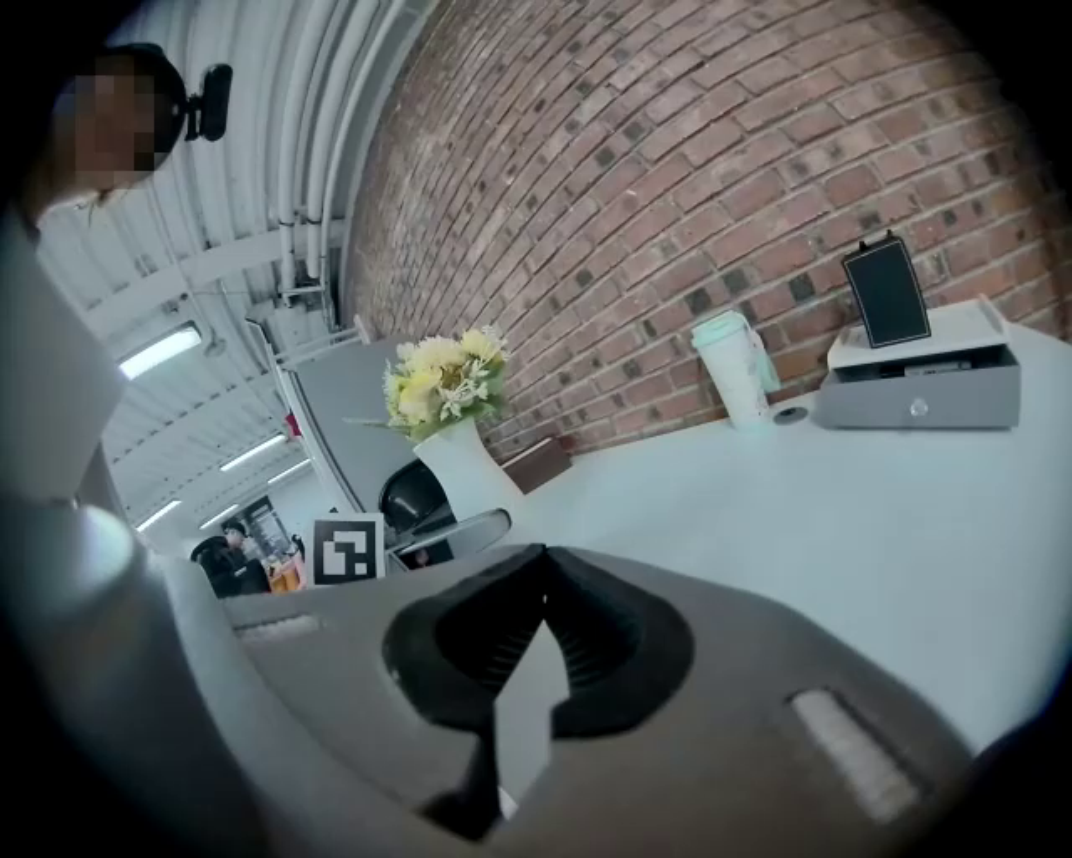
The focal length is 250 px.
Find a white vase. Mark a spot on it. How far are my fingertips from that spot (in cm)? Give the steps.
Where the fingertips would meet: at (523, 543), depth ~ 10.7 cm
White vase: at (474, 483), depth ~ 27.2 cm
Ahead = object depth - fingertip depth = 27.2 - 10.7 = 16.5 cm
Right of the fingertips ~ -6.4 cm
Down from the fingertips ~ 1.2 cm
Straight-line distance = sqrt(ahead**2 + right**2 + down**2) = sqrt(16.5**2 + (-6.4)**2 + 1.2**2) = 17.7 cm
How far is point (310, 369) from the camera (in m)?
0.730
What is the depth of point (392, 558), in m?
0.186
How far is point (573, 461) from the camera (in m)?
0.754
